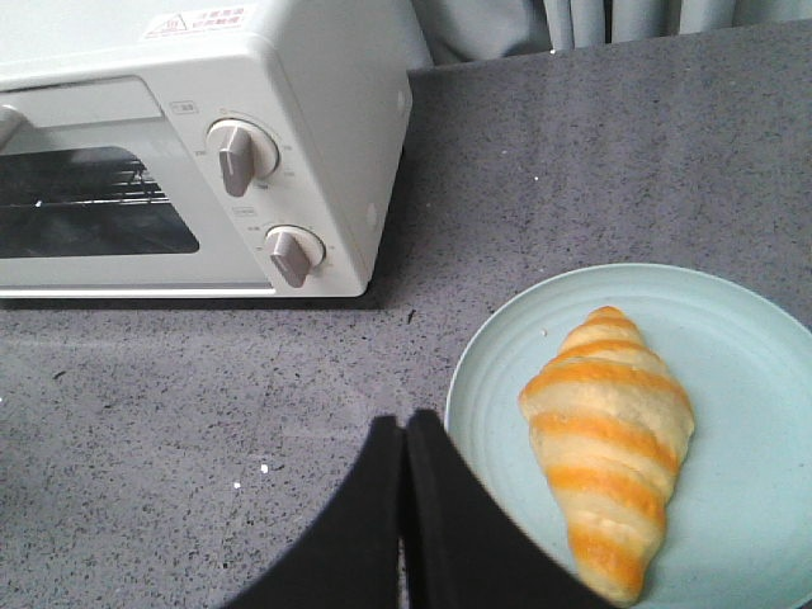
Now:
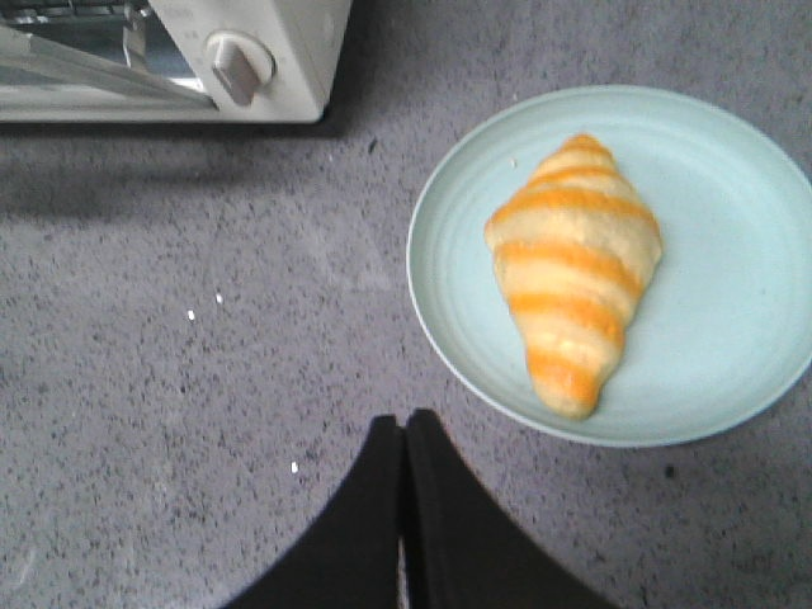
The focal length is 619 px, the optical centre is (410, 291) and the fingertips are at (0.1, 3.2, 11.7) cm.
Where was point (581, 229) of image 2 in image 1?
[613, 403]
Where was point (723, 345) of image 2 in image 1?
[767, 523]
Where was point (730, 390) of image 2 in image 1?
[780, 572]
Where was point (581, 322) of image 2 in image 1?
[620, 500]
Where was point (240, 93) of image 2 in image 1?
[293, 275]
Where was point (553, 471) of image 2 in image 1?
out of view
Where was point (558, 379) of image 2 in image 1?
[602, 562]
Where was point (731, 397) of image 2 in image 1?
[783, 581]
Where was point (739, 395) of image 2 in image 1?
[791, 578]
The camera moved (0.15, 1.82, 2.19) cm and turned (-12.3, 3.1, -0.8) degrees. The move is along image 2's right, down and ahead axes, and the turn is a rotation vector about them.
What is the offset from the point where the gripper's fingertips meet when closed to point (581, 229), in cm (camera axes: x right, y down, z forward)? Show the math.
In image 1: (613, 403)
Lens distortion: small
Without the rotation = (613, 403) rotated by (12.3, -3.1, 0.8) degrees = (573, 271)
Parallax in y = 271 - 229 = 42 px
Pixels from centre = 271 - 291 = -20 px
Depth = (focal length · move down - pixels from centre · move ahead) / parallax = (619 · 1.82 - (-20) · 2.19) / 42 = (1126.58 - (-43.8)) / 42 = 1170.38 / 42 = 27.9 cm
Right of the camera = (x - centre x) · depth / focal length = (581 - 410) · 27.9 / 619 = 7.7 cm
Down from the camera = (y - centre y) · depth / focal length = (229 - 291) · 27.9 / 619 = -2.8 cm
Offset = (right, down, depth) - fingertips = (7.7, -2.8, 27.9) - (0.1, 3.2, 11.7) = (7.6, -6.0, 16.2) cm
Between the fingers? no
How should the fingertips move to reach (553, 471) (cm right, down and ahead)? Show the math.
In image 1: out of view, so can't triangulate
Depth by eye ≈ 28.9 cm
Right of the camera = (x - centre x) · depth / focal length = (553 - 410) · 28.9 / 619 = 6.7 cm
Down from the camera = (y - centre y) · depth / focal length = (471 - 291) · 28.9 / 619 = 8.4 cm
Offset = (right, down, depth) - fingertips = (6.7, 8.4, 28.9) - (0.1, 3.2, 11.7) = (6.6, 5.2, 17.2) cm
Between the fingers? no
